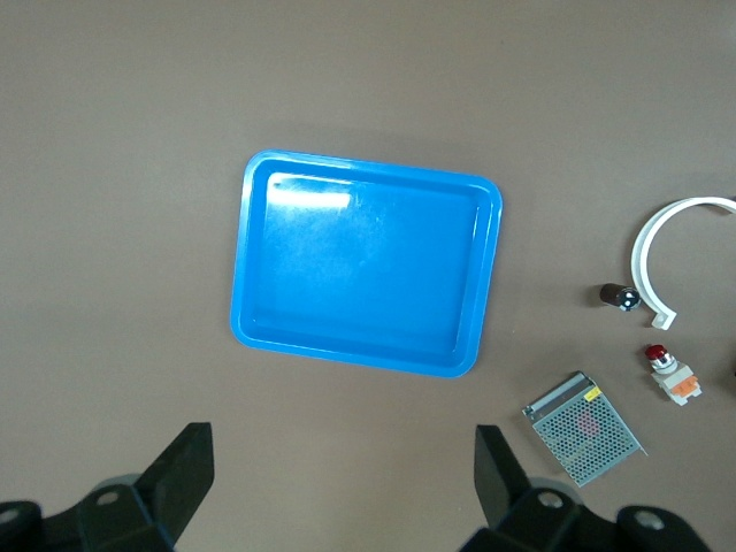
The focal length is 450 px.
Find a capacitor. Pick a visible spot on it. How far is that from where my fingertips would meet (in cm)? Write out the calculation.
Where the fingertips would meet: pixel (343, 449), depth ≈ 16.4 cm
Capacitor: pixel (618, 297), depth ≈ 55.1 cm
Ahead = object depth - fingertip depth = 55.1 - 16.4 = 38.7 cm
Right of the fingertips ≈ 31.7 cm
Down from the fingertips ≈ -4.2 cm
Straight-line distance = √(ahead² + right² + down²) = √(38.7² + 31.7² + (-4.2)²) = 50.2 cm
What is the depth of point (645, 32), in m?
0.552
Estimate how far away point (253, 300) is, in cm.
61.8
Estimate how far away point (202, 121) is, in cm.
59.5
